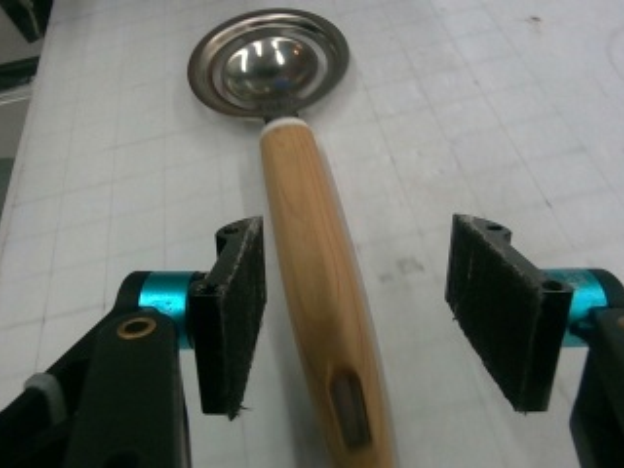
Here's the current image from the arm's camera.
What distance is there between point (168, 24) and the handle @ (311, 264)? I need it in cm. -> 18.8
What distance is there between point (309, 394) and point (186, 102)? I need it in cm. -> 15.0
What distance is there between point (455, 75) and point (231, 365)? I need it in cm. -> 17.2
What distance is there between point (238, 41) and point (619, 309)? I need it in cm. -> 19.8
What depth does the camera see point (238, 41) at? I need it in cm. -> 21.0
What's the distance from my viewpoint to point (309, 394)? I need it in cm. -> 13.1
